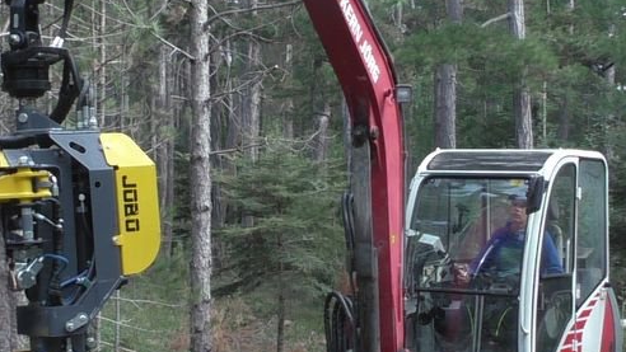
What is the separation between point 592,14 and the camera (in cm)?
1718

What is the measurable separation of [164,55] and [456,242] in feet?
36.5

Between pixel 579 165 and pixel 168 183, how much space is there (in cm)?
1474

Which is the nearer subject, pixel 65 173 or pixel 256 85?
pixel 65 173

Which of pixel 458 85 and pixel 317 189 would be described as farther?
pixel 458 85

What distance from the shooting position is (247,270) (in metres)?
13.1

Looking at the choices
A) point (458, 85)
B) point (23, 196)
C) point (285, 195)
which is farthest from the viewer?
point (458, 85)

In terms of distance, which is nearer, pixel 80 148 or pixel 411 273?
pixel 80 148

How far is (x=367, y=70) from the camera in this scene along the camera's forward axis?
6.54 metres

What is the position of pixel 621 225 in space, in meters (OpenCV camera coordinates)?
(4.69, 0.76, 15.49)

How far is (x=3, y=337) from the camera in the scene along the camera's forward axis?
310 inches

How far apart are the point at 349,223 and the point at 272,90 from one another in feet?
50.3

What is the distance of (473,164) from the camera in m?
7.77

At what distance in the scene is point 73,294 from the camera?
157 inches

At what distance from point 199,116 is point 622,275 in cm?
916

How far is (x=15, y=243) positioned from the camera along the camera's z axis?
12.6ft

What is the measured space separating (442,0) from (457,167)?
1879 cm

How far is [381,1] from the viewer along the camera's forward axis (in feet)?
45.0

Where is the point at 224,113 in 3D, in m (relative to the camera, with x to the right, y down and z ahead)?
(-2.28, -1.61, 26.33)

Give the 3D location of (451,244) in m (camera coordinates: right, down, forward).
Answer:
(1.03, 0.52, 7.63)

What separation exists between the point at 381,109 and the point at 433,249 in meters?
1.43

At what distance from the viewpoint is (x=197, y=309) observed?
9.57 m

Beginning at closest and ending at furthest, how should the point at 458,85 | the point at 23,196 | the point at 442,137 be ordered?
the point at 23,196, the point at 442,137, the point at 458,85
